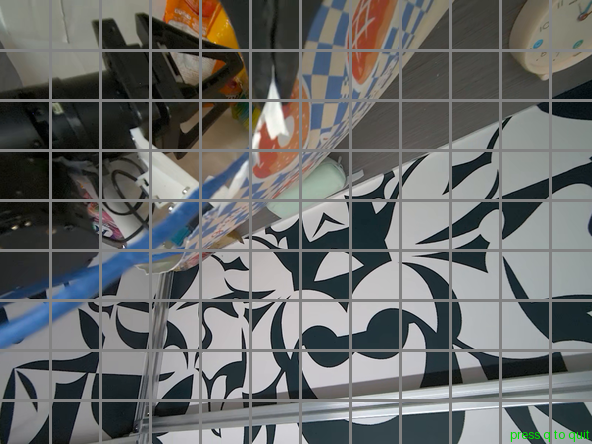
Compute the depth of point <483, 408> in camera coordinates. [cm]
Roughly 36.1 cm

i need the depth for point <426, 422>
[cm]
Roughly 39.5 cm

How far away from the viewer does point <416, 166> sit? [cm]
Roughly 58.1 cm

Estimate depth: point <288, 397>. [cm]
Roughly 50.6 cm

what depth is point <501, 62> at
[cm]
Roughly 41.6 cm

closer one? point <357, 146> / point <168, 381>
Point <357, 146>

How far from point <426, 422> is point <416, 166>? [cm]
Roughly 45.3 cm

